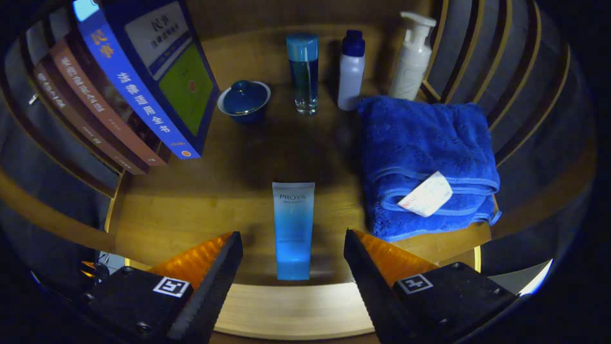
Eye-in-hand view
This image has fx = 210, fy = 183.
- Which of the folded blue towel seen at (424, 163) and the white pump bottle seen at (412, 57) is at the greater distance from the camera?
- the white pump bottle
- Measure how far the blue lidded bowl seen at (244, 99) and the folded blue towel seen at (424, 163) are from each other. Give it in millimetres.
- around 244 millimetres
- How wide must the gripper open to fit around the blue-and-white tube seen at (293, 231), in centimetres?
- around 4.1 centimetres
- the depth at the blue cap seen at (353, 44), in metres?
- around 0.215 metres
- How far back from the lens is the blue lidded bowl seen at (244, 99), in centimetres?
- around 28.5 centimetres
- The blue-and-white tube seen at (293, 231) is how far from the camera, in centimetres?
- around 21.7 centimetres
